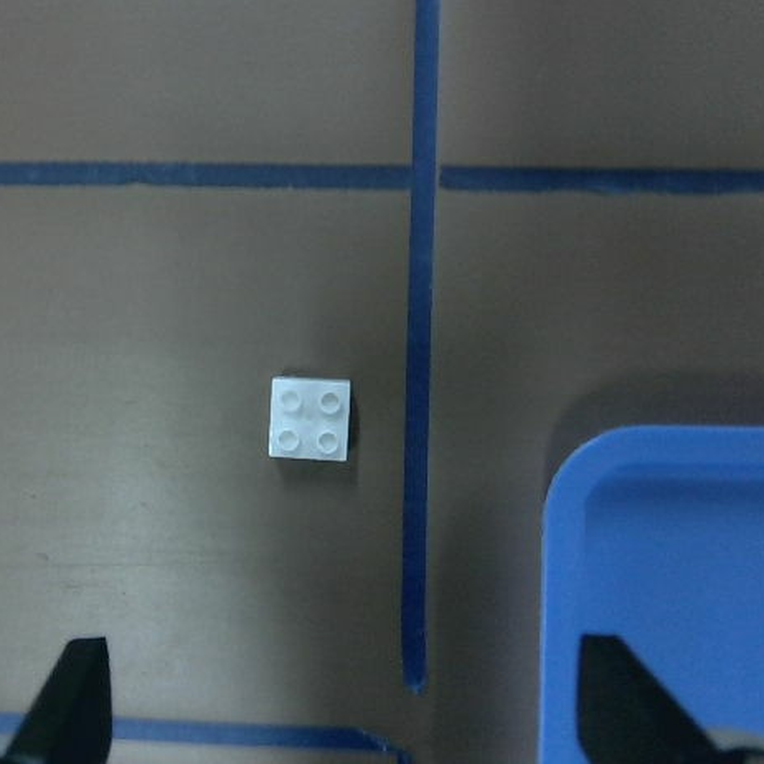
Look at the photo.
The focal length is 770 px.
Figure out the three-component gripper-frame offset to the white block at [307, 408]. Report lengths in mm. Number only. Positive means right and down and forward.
-6, -24, 162

